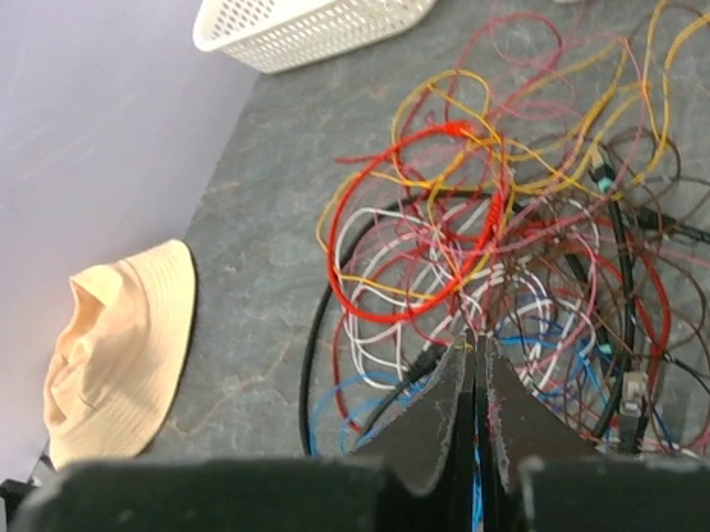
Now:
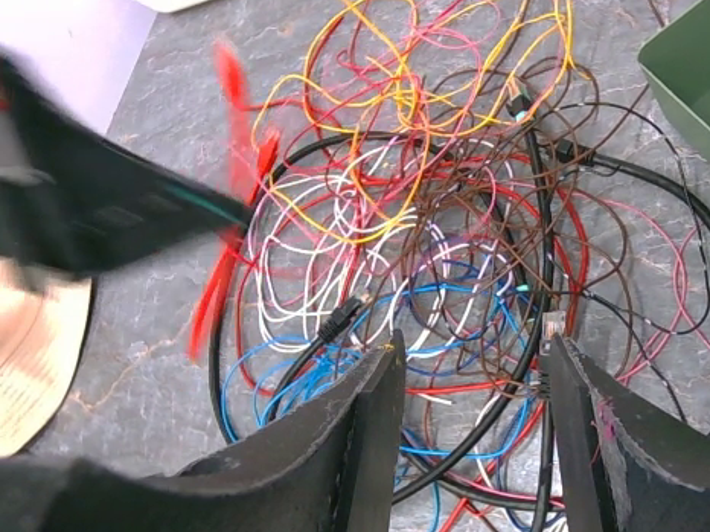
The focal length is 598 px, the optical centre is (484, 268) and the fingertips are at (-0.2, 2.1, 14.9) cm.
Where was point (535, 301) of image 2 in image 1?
[617, 361]
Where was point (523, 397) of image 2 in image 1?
[603, 452]
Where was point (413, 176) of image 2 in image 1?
[501, 234]
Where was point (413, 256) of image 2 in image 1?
[499, 309]
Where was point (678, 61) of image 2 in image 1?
out of view
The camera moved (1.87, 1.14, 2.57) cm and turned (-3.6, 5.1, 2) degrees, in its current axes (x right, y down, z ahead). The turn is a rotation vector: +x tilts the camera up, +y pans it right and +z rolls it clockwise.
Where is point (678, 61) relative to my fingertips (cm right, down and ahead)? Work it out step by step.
Match in image 1: out of view, so can't triangulate
Depth by eye ≈ 29.7 cm
Right of the camera = (x - centre x) × depth / focal length = (678 - 484) × 29.7 / 598 = 9.6 cm
Down from the camera = (y - centre y) × depth / focal length = (61 - 268) × 29.7 / 598 = -10.3 cm
From the fingertips = (right, down, depth) - fingertips = (9.6, -10.3, 29.7) - (-0.2, 2.1, 14.9) = (9.8, -12.4, 14.8) cm
If I closed now, would that point be between the fingertips? no
